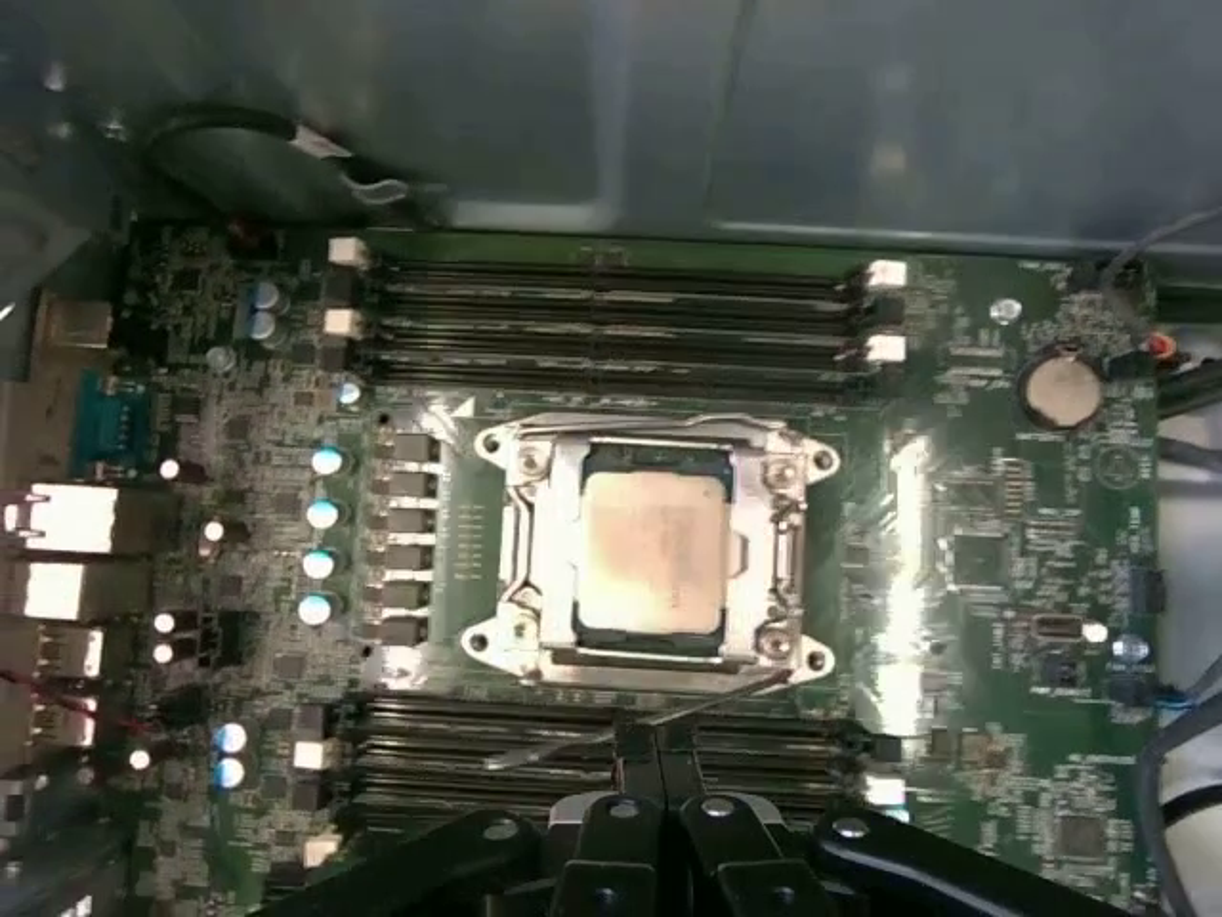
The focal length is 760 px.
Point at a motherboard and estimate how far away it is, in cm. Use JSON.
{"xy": [510, 491], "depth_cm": 21.2}
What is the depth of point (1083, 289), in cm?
21.7
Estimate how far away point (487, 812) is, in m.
0.109
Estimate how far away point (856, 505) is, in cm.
21.4
